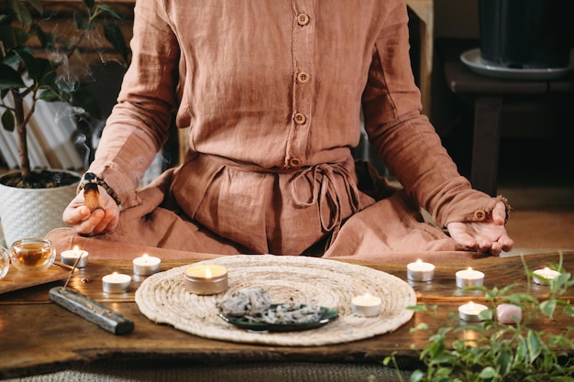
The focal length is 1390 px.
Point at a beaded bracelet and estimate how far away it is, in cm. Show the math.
Position in the image: (99, 182)
Opposite edges: (82, 177), (121, 201)
Span in pixels = √((121 - 82)² + (201 - 177)²) = 46 px
Actual span ≈ 6.8 cm
Depth = focal length × actual span / span in pixels = 1390 × 6.8 / 46 = 205.5 cm
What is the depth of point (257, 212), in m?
2.16
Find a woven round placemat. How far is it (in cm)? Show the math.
Position in the image: (281, 288)
Opposite edges: (136, 299), (413, 299)
Span in pixels = 413 - 136 = 277 px
Actual span ≈ 35.9 cm
Depth = focal length × actual span / span in pixels = 1390 × 35.9 / 277 = 180.1 cm
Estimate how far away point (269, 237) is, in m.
2.19
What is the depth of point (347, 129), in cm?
222.1
